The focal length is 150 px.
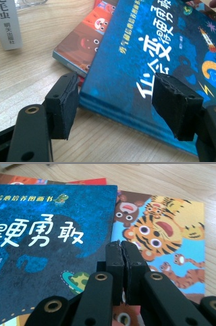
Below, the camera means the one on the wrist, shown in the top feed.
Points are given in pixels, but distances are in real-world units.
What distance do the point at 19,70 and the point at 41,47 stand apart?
0.032 m

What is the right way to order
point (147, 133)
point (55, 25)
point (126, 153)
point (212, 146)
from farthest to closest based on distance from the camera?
point (55, 25) > point (126, 153) > point (147, 133) > point (212, 146)

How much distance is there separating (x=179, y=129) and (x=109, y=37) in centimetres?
9.8

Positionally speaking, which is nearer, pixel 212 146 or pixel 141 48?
pixel 212 146

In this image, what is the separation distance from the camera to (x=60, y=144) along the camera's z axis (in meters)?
0.117

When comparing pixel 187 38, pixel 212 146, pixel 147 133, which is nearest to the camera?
pixel 212 146

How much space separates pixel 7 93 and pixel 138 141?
0.126 metres

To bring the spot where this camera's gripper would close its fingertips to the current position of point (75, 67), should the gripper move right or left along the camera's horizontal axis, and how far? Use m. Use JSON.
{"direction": "left", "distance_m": 0.034}

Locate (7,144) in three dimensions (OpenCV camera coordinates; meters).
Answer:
(-0.042, 0.026, 0.059)

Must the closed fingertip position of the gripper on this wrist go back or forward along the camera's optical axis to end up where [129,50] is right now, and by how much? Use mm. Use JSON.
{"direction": "forward", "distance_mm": 28}

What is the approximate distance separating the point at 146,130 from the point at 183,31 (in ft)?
0.495

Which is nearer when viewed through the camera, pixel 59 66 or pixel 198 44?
pixel 59 66

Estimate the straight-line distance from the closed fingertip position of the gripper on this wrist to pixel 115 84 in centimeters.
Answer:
0.1

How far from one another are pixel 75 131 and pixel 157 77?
81 mm

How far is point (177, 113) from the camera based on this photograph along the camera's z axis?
7.5 cm

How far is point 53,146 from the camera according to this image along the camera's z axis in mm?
114

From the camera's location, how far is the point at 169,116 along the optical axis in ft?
0.272

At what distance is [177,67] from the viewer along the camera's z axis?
0.529 ft

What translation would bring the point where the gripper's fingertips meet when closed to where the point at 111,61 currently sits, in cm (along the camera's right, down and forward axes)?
(-0.2, -1.9, 1.2)

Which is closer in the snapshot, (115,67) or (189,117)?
(189,117)

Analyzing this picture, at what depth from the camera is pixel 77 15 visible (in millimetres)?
180

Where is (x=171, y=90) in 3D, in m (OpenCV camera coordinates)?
(0.034, 0.005, 0.081)

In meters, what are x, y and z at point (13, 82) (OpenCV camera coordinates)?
(-0.082, 0.001, 0.122)

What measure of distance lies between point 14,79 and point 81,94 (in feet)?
0.223

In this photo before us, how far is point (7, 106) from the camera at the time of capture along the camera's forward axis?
0.113m

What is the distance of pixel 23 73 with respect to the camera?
12.8 cm

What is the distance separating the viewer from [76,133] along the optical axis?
0.125 m
